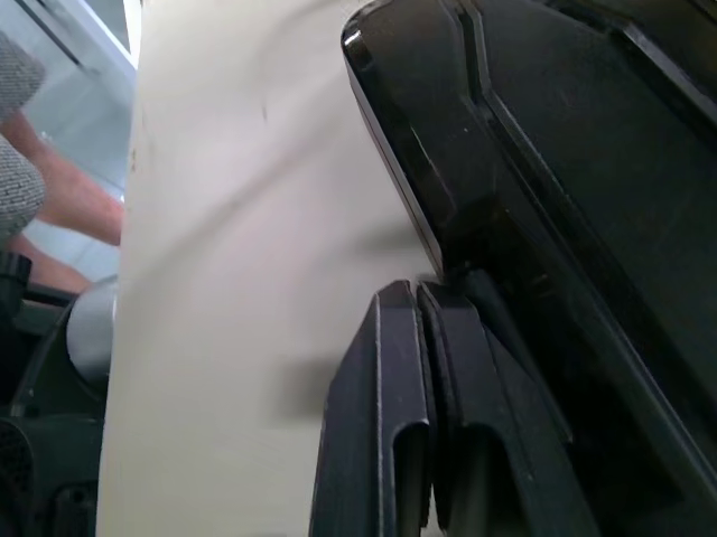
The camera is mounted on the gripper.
The depth of point x=304, y=236 minus the depth of point x=668, y=288 comes out to 48mm.
The photo places point x=406, y=313 at a depth of 77mm.
distance from point x=304, y=236 to point x=638, y=39 is roughly 86mm
The z-distance from the camera to point x=477, y=388 is 63mm.
Along the optical axis, point x=355, y=178 is offset behind point x=573, y=151 by 40mm.
